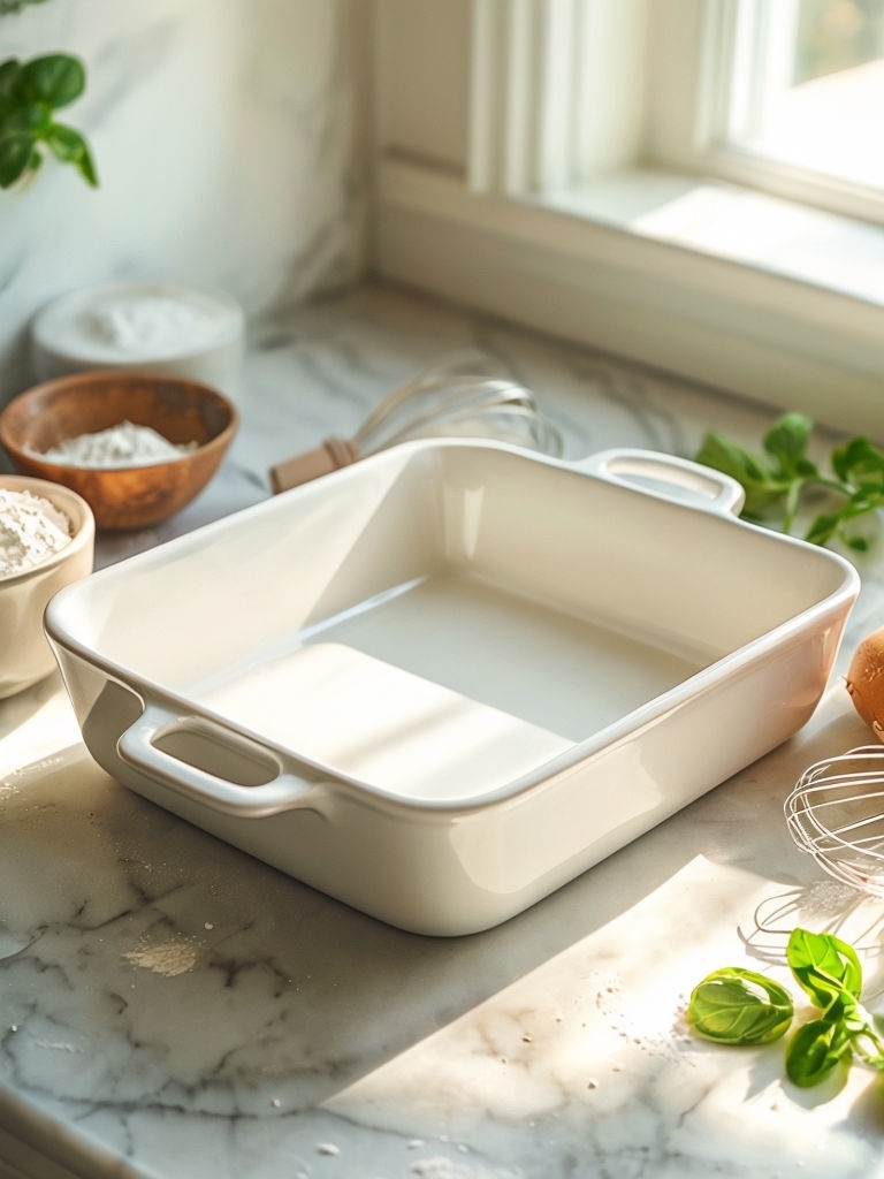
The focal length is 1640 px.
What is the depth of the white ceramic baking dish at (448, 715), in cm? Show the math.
Endpoints: (187, 822), (831, 551)
Real size ≈ 30.0 cm
Size in the image = sqrt((831 - 187)^2 + (822 - 551)^2) = 699 px
Depth = focal length * real size / size in the image = 1640 * 30.0 / 699 = 70.4 cm
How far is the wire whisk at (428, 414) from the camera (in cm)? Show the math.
Endpoints: (268, 478), (559, 436)
Real size ≈ 16.5 cm
Size in the image = sqrt((559 - 268)^2 + (478 - 436)^2) = 294 px
Depth = focal length * real size / size in the image = 1640 * 16.5 / 294 = 92.0 cm
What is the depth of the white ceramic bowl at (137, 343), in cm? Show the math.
Endpoints: (32, 326), (245, 346)
Real size ≈ 12.5 cm
Size in the image = sqrt((245 - 32)^2 + (346 - 326)^2) = 214 px
Depth = focal length * real size / size in the image = 1640 * 12.5 / 214 = 95.8 cm
